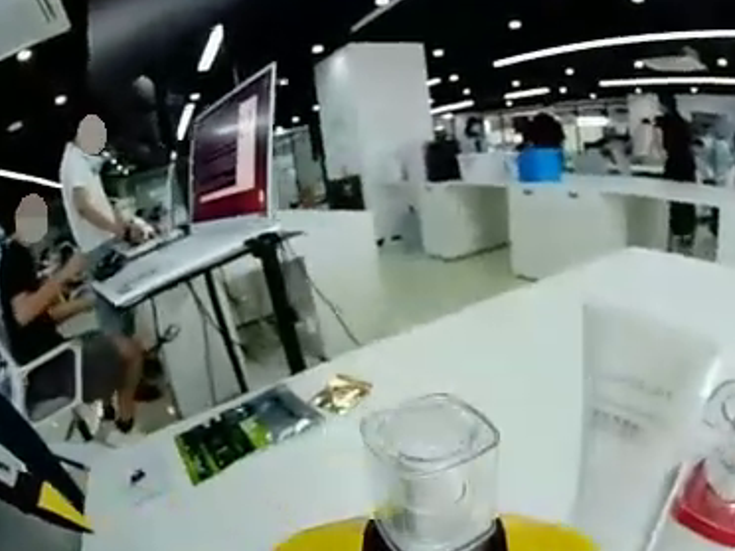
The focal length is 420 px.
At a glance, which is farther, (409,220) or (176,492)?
(409,220)

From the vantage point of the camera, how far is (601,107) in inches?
188.92

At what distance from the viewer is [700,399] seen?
103mm

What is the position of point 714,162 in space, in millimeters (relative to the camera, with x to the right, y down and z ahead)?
(4026, -1578, 3633)

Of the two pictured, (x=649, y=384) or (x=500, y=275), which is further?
(x=500, y=275)

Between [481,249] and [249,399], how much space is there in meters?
3.510

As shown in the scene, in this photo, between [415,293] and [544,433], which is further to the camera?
[415,293]

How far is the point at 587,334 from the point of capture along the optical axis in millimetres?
143

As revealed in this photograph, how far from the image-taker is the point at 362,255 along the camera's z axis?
6.949ft

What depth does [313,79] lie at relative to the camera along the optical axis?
5038 mm

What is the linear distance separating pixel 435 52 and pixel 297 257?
4.196m

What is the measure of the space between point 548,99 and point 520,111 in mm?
446

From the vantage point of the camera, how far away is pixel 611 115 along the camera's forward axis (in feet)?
15.580

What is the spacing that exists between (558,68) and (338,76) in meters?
3.023

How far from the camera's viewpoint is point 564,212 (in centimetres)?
255.0

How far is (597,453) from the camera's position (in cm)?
13.9

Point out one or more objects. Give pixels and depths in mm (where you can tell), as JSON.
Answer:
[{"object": "white tube", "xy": [637, 415], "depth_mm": 124}, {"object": "clear-capped bottle", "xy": [431, 524]}]

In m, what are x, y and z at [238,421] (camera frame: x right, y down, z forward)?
(-0.152, 0.159, 0.440)
